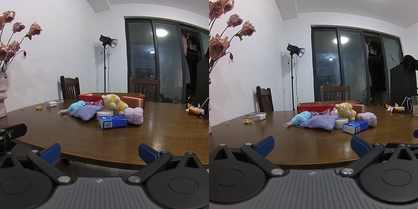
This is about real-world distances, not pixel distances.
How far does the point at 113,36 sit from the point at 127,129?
7.448 feet

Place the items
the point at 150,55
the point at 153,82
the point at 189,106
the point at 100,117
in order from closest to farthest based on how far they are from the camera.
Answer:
1. the point at 100,117
2. the point at 189,106
3. the point at 153,82
4. the point at 150,55

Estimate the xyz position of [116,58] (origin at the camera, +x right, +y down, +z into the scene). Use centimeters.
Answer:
(22.6, -86.8, 215.2)

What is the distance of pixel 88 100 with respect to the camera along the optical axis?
1.922ft

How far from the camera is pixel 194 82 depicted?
96.55 inches

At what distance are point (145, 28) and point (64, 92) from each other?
2119 millimetres

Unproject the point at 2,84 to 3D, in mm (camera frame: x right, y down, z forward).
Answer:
(-525, -121, 450)

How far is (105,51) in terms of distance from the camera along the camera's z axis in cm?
205.4

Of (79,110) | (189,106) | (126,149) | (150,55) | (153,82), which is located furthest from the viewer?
(150,55)

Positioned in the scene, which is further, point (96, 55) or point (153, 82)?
point (96, 55)

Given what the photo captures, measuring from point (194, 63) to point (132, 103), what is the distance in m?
3.175

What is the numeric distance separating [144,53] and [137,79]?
1014 mm

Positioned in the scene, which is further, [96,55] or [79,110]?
[96,55]

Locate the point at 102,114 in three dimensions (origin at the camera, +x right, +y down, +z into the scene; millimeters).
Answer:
(-6, 33, 392)

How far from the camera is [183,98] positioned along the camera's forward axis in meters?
2.004

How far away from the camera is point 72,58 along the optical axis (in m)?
1.401

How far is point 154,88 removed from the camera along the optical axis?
1.497 metres

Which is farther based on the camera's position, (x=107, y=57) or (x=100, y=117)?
(x=107, y=57)

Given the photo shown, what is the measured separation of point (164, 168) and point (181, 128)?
31.4cm

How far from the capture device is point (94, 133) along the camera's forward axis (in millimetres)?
298

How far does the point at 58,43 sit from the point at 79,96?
86.3cm

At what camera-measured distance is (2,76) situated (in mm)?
443

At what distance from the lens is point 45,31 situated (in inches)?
33.74
